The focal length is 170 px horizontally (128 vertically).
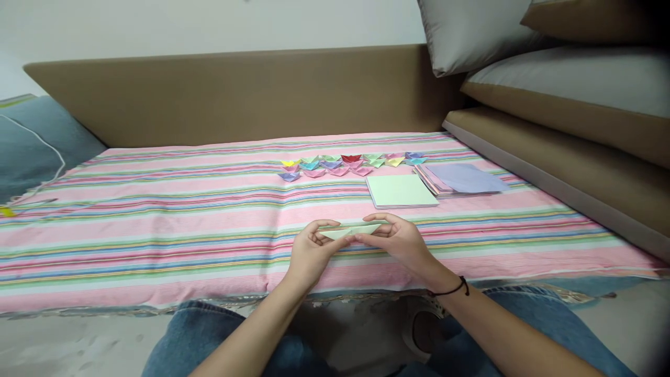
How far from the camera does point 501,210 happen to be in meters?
0.373

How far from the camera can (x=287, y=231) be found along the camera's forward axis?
0.369m

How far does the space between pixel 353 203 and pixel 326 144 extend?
0.348 m

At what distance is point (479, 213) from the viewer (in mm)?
369

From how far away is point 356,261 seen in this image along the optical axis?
304mm

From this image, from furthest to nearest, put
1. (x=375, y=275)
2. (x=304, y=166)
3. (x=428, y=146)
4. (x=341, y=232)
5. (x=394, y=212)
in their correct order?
(x=428, y=146)
(x=304, y=166)
(x=394, y=212)
(x=375, y=275)
(x=341, y=232)

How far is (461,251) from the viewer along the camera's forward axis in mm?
294

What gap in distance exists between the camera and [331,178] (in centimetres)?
48.5

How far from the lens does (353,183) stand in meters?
0.476

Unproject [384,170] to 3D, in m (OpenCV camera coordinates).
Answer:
(0.174, -0.078, 0.516)

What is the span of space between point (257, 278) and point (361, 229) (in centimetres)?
22.4

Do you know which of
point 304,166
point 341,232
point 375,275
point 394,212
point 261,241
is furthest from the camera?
point 304,166

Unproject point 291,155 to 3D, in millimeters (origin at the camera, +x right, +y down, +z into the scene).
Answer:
(-129, -154, 581)

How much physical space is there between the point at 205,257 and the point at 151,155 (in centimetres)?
68.9

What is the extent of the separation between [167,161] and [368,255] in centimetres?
79.1

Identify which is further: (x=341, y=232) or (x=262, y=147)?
(x=262, y=147)

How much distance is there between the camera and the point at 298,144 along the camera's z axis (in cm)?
65.3

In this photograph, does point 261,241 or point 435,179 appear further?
point 435,179

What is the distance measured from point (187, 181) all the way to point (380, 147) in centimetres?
63.5

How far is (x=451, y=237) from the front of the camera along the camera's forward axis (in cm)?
31.9

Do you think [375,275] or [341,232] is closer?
[341,232]

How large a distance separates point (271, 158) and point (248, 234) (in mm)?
353

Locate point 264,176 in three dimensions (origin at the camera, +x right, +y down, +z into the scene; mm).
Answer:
(-191, -51, 505)
